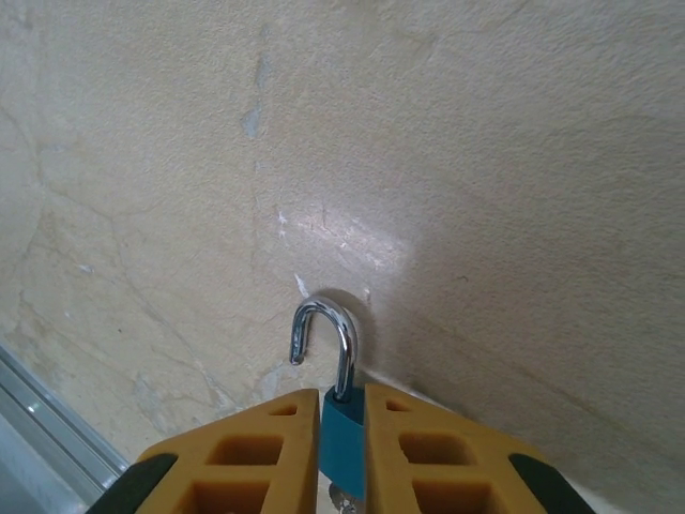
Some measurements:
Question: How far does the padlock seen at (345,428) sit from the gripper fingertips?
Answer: 1.1 cm

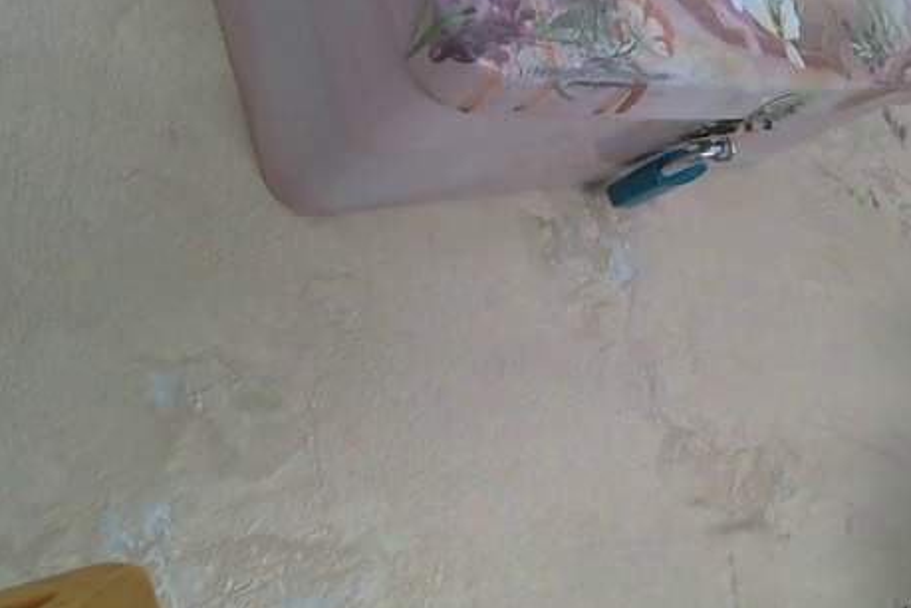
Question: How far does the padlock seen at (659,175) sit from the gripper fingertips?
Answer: 17.3 cm

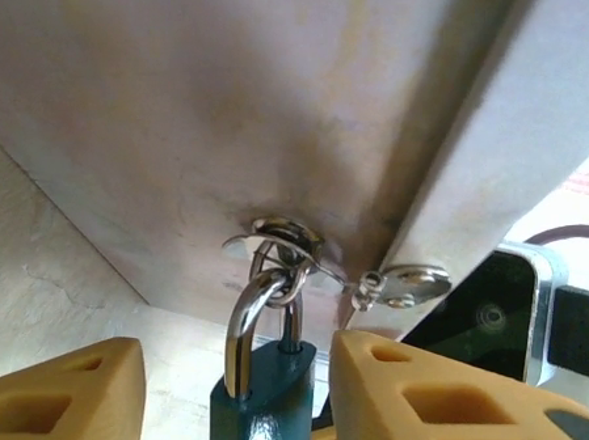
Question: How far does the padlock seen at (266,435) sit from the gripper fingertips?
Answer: 1.5 cm

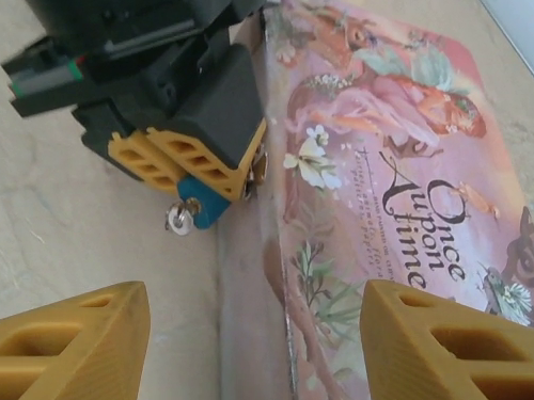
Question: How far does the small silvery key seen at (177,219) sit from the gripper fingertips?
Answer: 9.3 cm

